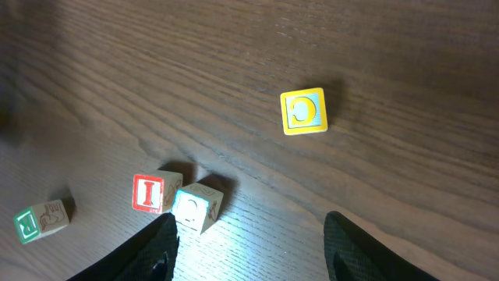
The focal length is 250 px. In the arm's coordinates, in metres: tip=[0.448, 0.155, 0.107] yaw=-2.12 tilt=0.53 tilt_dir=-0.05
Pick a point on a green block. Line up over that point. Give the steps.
Green block: pixel (25, 219)
Spot straight below the gripper: (286, 186)
Error right in the picture ≈ -0.255 m
Error up in the picture ≈ -0.040 m
Picture right, in the arm's axes = (cos(yaw), sin(yaw)) = (cos(-2.12), sin(-2.12)) = (-0.522, -0.853)
Picture up, in the arm's axes = (-sin(yaw), cos(yaw)) = (0.853, -0.522)
Move = error right × picture right + error up × picture up = -0.255 × (-0.522, -0.853) + (-0.040) × (0.853, -0.522) = (0.099, 0.238) m
Goal = tip + move = (0.448, 0.155) + (0.099, 0.238) = (0.547, 0.393) m
Distance to move = √(0.099² + 0.238²) = 0.258 m
Lined up already (within 0.02 m)? 0.258 ≥ 0.02, so no
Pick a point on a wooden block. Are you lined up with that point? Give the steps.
Wooden block: pixel (157, 186)
Spot straight below the gripper: (286, 186)
Error right in the picture ≈ -0.102 m
Error up in the picture ≈ 0.001 m
Picture right, in the arm's axes = (cos(yaw), sin(yaw)) = (cos(-2.12), sin(-2.12)) = (-0.522, -0.853)
Picture up, in the arm's axes = (-sin(yaw), cos(yaw)) = (0.853, -0.522)
Move = error right × picture right + error up × picture up = -0.102 × (-0.522, -0.853) + 0.001 × (0.853, -0.522) = (0.054, 0.086) m
Goal = tip + move = (0.448, 0.155) + (0.054, 0.086) = (0.502, 0.241) m
Distance to move = √(0.054² + 0.086²) = 0.102 m
Lined up (within 0.02 m)? 0.102 ≥ 0.02, so no
